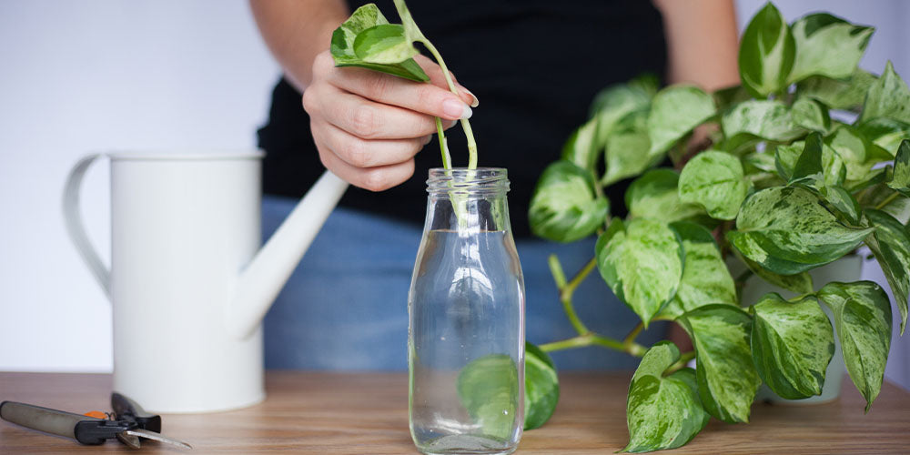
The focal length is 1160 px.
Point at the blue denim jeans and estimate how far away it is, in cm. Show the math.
Position in the image: (377, 287)
Edge pixels: (281, 292), (663, 325)
Apparent size = √((663 - 281)² + (325 - 292)²) = 383 px
Real size ≈ 37.4 cm
Depth = focal length × real size / apparent size = 1160 × 37.4 / 383 = 113.3 cm
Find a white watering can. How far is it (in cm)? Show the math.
Position in the image: (194, 271)
Edge pixels: (183, 410), (199, 154)
Apparent size = √((199 - 183)² + (410 - 154)²) = 256 px
Real size ≈ 19.5 cm
Depth = focal length × real size / apparent size = 1160 × 19.5 / 256 = 88.4 cm
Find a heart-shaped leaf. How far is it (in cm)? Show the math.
Position in the image: (791, 230)
Edge pixels: (736, 223), (862, 239)
Apparent size = √((862 - 736)² + (239 - 223)²) = 127 px
Real size ≈ 8.1 cm
Depth = focal length × real size / apparent size = 1160 × 8.1 / 127 = 74.0 cm
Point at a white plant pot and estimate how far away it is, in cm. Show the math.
Position in the image: (818, 280)
Edge pixels: (803, 402), (818, 267)
Apparent size = √((818 - 803)² + (402 - 267)²) = 136 px
Real size ≈ 10.1 cm
Depth = focal length × real size / apparent size = 1160 × 10.1 / 136 = 86.1 cm
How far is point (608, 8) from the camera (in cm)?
115.5
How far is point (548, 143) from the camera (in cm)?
114.3
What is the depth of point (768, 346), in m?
0.731
